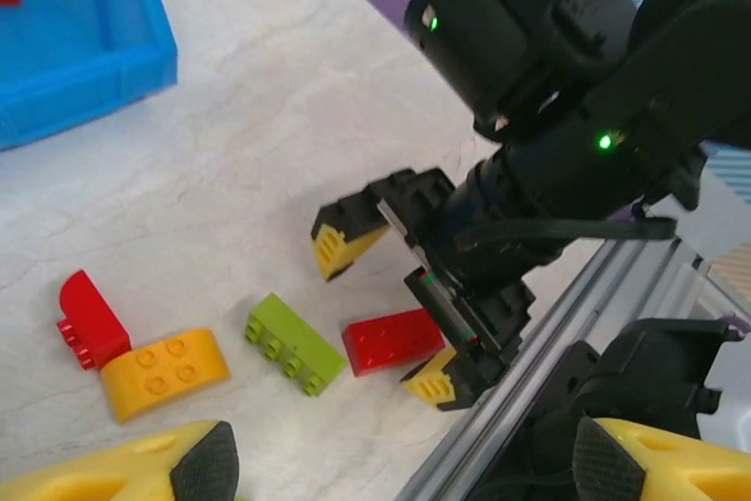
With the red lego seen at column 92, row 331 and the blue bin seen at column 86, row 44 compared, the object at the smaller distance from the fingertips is the red lego.
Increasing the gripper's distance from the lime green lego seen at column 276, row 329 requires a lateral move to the right.
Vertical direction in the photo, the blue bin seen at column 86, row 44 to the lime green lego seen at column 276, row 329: down.
